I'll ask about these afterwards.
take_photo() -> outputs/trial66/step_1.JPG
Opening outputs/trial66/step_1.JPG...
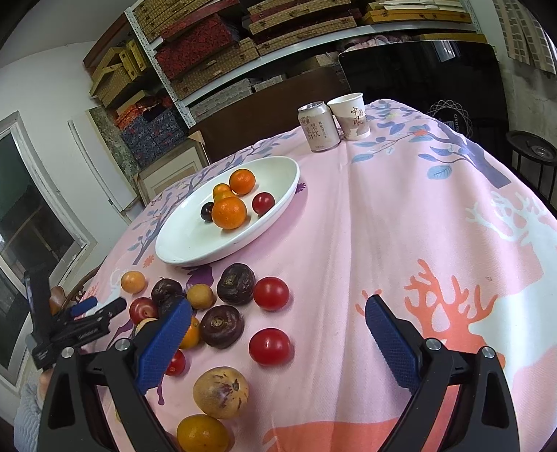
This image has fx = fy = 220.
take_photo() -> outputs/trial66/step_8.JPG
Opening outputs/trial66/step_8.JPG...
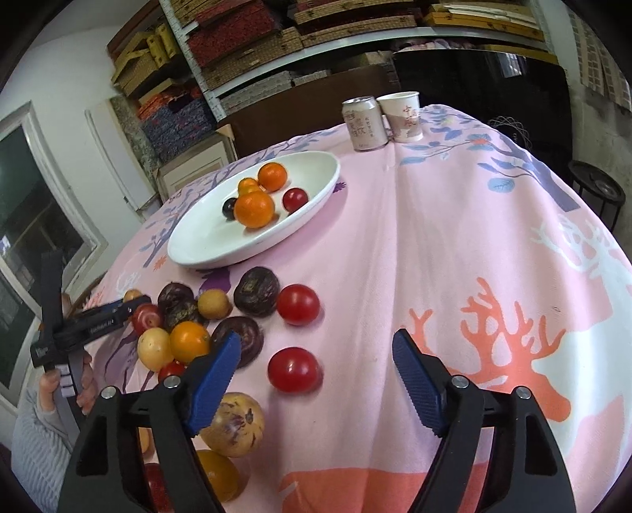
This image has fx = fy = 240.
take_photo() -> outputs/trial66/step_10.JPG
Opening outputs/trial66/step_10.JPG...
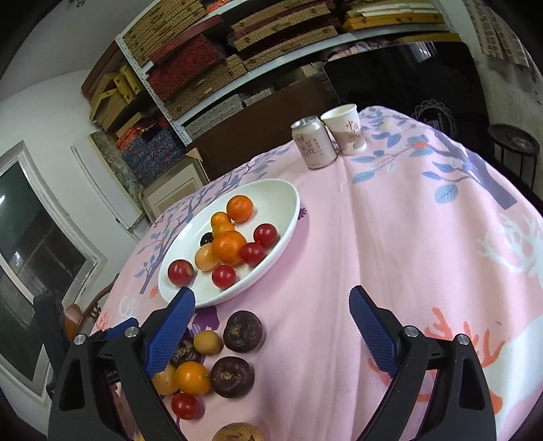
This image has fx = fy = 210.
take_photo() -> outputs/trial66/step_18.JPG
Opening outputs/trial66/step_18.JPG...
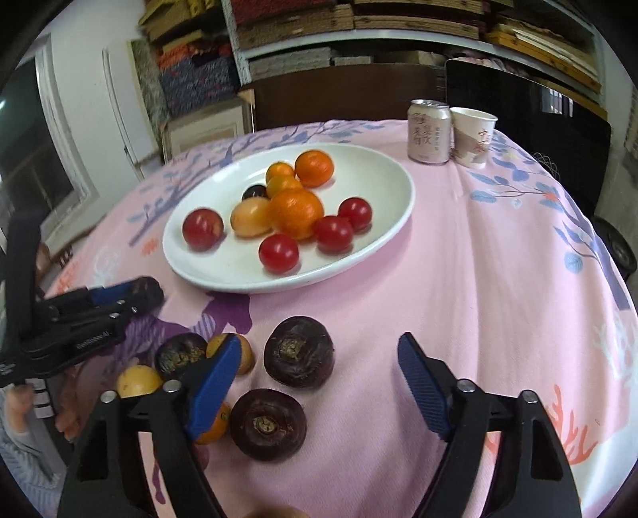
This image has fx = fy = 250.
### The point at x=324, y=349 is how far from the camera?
5.1 in

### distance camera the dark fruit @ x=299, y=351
5.2 in

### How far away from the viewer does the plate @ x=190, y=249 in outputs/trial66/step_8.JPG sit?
11.5 in

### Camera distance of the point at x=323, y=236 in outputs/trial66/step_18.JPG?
7.1 in

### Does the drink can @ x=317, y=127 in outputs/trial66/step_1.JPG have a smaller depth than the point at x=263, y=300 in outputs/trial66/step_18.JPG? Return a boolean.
false

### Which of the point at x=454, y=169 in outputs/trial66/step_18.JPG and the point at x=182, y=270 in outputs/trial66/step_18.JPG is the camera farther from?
the point at x=454, y=169 in outputs/trial66/step_18.JPG

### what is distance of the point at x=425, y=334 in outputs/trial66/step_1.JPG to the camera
4.4 in

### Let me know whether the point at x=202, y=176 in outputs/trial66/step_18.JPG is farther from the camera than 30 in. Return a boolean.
false

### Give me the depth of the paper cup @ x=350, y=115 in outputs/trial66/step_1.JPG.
14.1 in

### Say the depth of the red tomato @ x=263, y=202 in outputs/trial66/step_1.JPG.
11.1 in

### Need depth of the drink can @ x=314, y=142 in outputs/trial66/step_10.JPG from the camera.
13.3 in

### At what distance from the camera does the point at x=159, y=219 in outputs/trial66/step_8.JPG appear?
20.8 in

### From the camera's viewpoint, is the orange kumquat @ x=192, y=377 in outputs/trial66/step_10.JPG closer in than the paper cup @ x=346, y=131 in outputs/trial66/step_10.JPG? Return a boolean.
true

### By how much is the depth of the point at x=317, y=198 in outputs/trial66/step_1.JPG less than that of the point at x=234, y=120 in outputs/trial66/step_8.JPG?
29.2 in

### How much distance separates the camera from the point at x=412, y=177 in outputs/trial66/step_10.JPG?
8.3 in

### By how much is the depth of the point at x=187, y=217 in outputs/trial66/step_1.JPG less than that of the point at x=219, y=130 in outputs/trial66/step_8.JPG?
25.2 in

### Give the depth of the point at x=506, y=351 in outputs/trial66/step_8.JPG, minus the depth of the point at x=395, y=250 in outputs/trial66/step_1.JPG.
-2.6 in

